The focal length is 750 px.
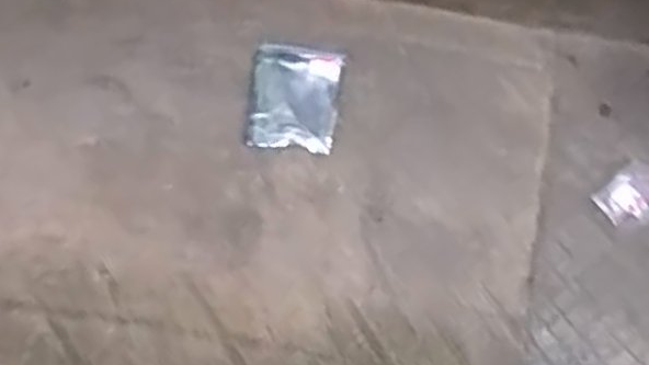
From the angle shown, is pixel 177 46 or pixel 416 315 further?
pixel 177 46

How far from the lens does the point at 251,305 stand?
4.582 feet

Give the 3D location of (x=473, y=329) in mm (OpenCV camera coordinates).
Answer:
(276, 274, 1409)

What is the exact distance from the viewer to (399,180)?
1.533 metres

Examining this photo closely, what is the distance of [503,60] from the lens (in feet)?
5.298

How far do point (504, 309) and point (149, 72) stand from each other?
2.865 ft

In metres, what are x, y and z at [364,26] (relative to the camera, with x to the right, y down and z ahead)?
(0.086, -0.341, 1.674)

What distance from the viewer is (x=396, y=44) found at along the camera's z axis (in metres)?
1.637

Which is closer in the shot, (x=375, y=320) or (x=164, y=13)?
(x=375, y=320)

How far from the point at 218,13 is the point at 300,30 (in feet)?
0.616

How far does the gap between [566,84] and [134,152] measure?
919 mm

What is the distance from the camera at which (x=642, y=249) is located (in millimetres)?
1513

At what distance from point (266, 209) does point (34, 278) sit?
18.32 inches

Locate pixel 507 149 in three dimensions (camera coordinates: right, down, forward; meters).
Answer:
(0.371, -0.066, 1.564)

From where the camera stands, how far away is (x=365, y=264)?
4.737ft

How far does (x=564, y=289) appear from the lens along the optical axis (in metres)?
1.489

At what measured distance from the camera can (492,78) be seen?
1594 mm

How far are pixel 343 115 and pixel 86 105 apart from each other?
534mm

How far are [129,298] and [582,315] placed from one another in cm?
87.0

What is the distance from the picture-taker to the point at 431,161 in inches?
60.81

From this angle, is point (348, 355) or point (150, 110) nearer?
point (348, 355)
